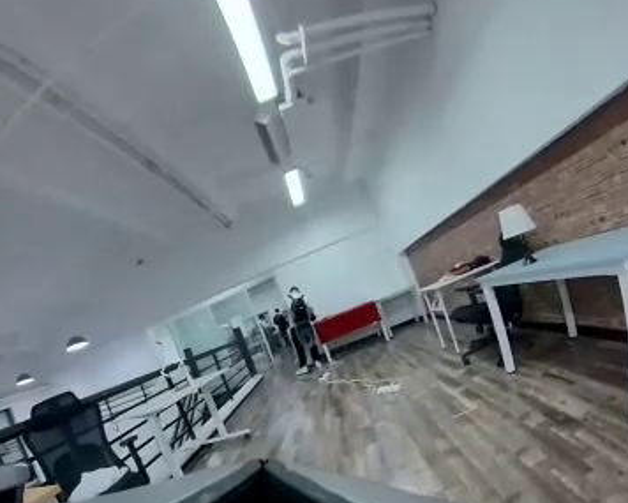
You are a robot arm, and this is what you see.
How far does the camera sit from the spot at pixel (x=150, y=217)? 406 centimetres
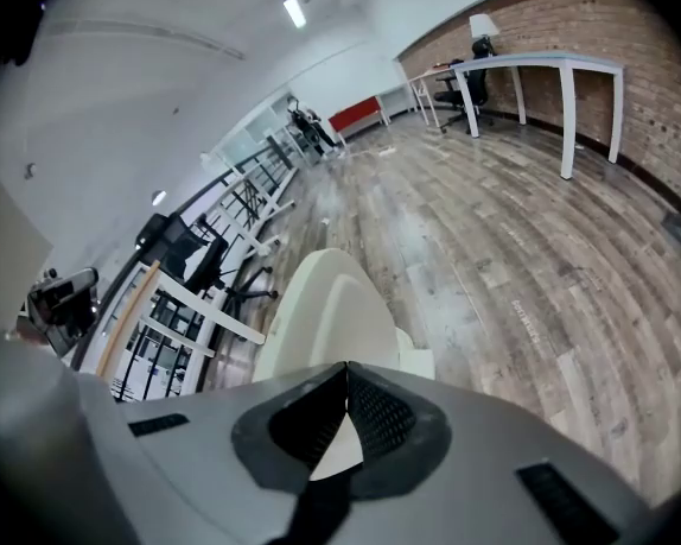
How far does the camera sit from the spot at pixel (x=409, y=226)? 103 centimetres
